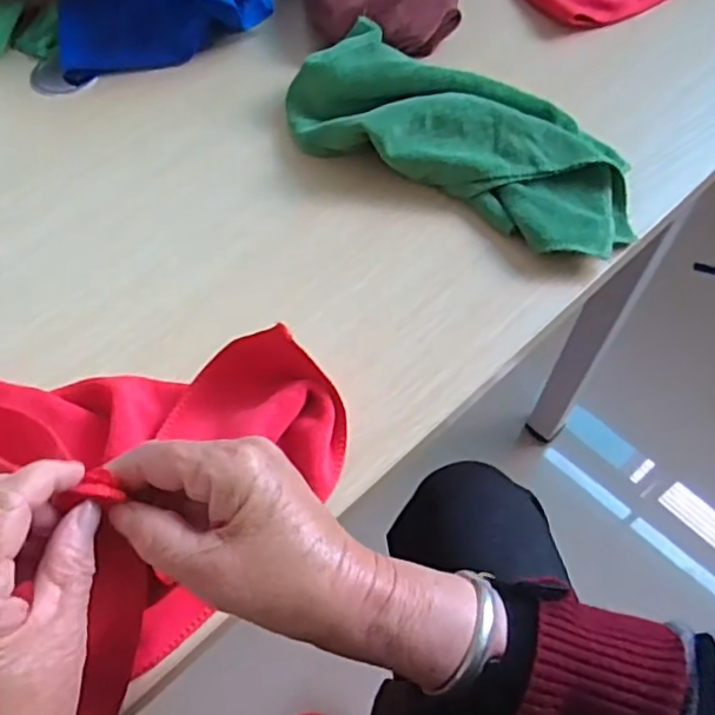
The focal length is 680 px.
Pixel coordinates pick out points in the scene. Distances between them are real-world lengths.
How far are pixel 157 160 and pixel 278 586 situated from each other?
17.51 inches

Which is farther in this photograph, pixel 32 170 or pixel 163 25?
pixel 163 25

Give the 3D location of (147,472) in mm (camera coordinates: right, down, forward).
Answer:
(-87, 48, 271)

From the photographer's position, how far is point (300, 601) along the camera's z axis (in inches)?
10.11

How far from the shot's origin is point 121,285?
51.3 cm

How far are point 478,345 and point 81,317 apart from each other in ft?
0.955

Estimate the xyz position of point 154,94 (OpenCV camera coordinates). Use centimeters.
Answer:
(-19.4, -24.9, 64.0)

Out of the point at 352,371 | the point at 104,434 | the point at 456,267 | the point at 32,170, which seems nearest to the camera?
the point at 104,434

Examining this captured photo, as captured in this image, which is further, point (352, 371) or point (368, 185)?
point (368, 185)

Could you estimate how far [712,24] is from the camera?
69.1 cm

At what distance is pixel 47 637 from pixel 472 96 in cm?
48.9

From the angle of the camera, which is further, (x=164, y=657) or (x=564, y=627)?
(x=164, y=657)

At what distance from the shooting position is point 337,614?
26.0 centimetres

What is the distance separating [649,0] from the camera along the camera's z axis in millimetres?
716

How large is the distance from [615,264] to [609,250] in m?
0.014

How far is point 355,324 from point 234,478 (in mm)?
248

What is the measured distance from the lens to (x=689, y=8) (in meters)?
0.704

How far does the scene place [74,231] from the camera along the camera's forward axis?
0.543m

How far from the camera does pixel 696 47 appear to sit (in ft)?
2.227

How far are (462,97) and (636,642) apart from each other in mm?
426

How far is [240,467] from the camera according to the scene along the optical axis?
26.2 cm

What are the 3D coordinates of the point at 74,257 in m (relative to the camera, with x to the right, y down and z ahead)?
(-0.227, -0.080, 0.528)

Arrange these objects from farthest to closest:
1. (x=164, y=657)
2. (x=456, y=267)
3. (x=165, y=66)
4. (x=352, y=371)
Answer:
(x=165, y=66), (x=456, y=267), (x=352, y=371), (x=164, y=657)
